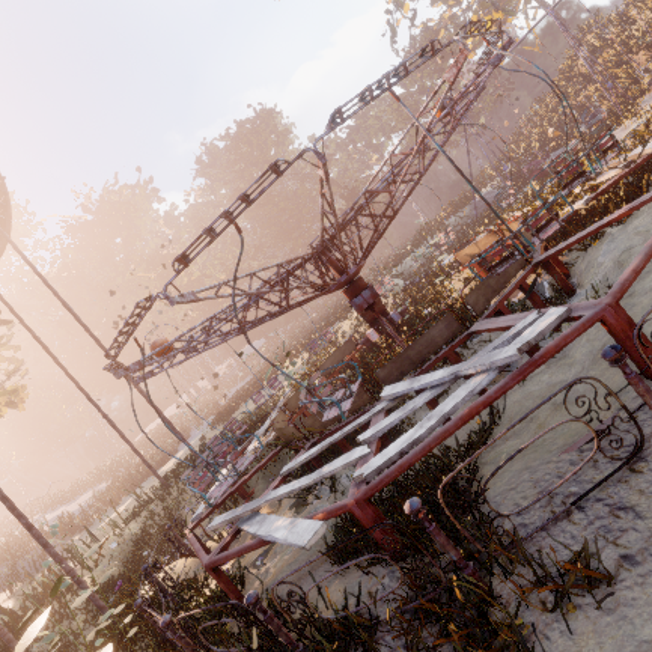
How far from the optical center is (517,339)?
215 inches

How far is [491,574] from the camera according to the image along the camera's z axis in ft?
13.5

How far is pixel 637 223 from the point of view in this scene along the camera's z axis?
8.48 meters

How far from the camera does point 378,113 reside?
69507 mm

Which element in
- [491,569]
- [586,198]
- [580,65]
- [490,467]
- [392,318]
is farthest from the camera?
[580,65]

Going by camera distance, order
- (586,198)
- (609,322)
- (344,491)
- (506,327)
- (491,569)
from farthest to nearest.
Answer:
(586,198)
(344,491)
(506,327)
(609,322)
(491,569)

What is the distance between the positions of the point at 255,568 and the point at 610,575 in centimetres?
615

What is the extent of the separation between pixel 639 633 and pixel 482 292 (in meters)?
5.29

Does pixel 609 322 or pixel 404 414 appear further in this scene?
pixel 404 414

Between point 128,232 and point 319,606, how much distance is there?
2760 inches

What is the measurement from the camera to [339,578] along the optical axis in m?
5.68

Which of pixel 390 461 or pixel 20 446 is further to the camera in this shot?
pixel 20 446

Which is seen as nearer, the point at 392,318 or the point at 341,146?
the point at 392,318

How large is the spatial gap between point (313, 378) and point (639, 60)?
102 feet

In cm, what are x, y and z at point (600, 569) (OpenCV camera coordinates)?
(192, 172, 344)

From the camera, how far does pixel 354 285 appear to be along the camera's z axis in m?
10.4

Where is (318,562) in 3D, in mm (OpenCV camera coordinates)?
(-118, 3360, 6787)

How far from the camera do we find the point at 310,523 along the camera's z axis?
202 inches

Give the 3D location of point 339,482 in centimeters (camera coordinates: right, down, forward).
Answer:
(21, 261, 797)

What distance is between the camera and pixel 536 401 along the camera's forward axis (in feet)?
22.6

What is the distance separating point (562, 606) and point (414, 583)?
1.20 m

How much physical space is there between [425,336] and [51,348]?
62849mm

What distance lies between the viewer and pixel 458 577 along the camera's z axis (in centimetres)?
408
